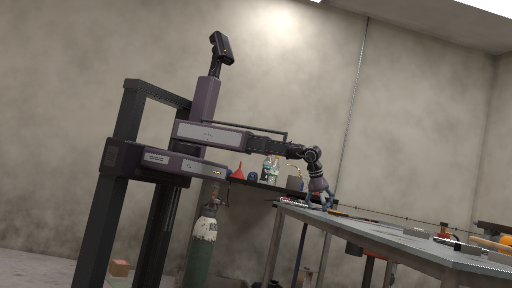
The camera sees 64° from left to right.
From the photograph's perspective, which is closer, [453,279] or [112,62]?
[453,279]

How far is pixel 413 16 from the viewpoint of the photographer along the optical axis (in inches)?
152.52

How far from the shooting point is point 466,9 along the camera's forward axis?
3551 mm

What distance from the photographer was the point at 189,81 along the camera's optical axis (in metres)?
3.696

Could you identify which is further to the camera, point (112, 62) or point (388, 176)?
point (388, 176)

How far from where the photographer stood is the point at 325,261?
260.4 cm

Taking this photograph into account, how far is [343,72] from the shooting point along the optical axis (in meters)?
3.988

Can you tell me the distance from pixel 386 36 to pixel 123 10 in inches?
99.71

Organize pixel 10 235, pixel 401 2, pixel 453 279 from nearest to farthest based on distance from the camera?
pixel 453 279, pixel 10 235, pixel 401 2

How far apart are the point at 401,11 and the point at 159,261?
3145mm

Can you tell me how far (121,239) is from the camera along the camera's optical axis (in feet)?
11.506

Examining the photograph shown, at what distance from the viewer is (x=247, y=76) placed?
380.2cm

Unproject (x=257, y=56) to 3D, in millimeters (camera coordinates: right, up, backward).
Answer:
(14, 821, -3831)

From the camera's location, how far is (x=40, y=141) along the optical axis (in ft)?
11.249

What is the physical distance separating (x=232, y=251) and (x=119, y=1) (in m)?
2.446

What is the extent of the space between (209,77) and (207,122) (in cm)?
23.1

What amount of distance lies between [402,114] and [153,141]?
2433 mm

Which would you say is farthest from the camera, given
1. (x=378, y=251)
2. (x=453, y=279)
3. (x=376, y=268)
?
(x=376, y=268)

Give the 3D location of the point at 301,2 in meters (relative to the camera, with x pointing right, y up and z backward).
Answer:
(0.440, 1.368, -3.946)

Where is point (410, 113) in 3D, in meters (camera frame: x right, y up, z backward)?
(1.552, 0.306, -4.101)

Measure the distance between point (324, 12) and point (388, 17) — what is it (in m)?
0.631

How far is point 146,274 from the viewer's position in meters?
2.056

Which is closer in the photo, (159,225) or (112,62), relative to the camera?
(159,225)
